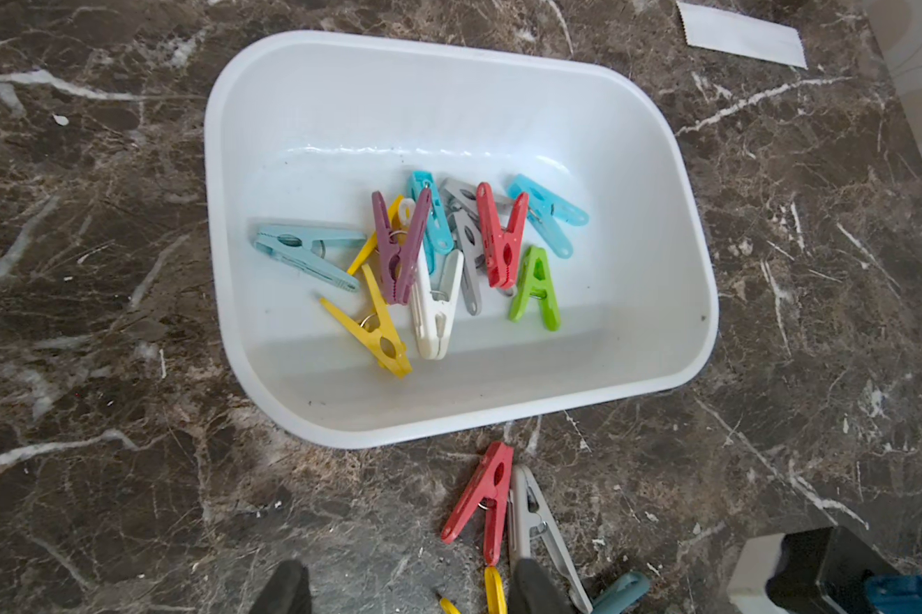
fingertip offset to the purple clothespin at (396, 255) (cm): left: 0.5, up: 1.1, forward: 16.0
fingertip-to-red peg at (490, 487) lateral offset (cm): right: 4.3
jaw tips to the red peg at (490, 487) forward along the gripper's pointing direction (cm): 11.6
